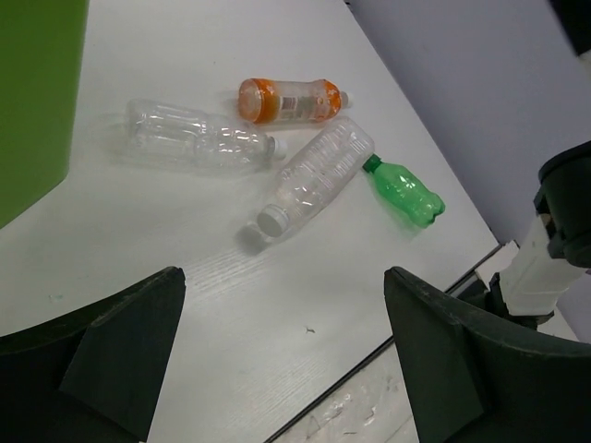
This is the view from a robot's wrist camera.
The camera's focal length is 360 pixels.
Q1. Let me know how far beyond the spot at (x=78, y=26) the spot at (x=306, y=24) sits along the viewing direction. Answer in cm.
A1. 52.4 cm

Q2. i need the depth for the spot at (x=352, y=398)
Answer in cm.
A2. 45.7 cm

Q3. Along the viewing direction, how far away is the spot at (x=128, y=132) in cm?
A3. 41.3 cm

Q4. Looking at this photo, what's the depth of the spot at (x=555, y=191) in cm?
A4. 31.3 cm

Q5. So how far away from us is the spot at (x=216, y=162) in this picture in cm?
A5. 49.2 cm

Q6. What's the distance between the spot at (x=352, y=398) and the spot at (x=216, y=162) in cm?
A6. 35.6 cm

Q7. How far is the spot at (x=306, y=24) located from the spot at (x=118, y=401) in cm?
A7. 80.2 cm

Q8. Compute the depth of the spot at (x=118, y=401) in camera coordinates. Answer in cm.
A8. 9.4 cm

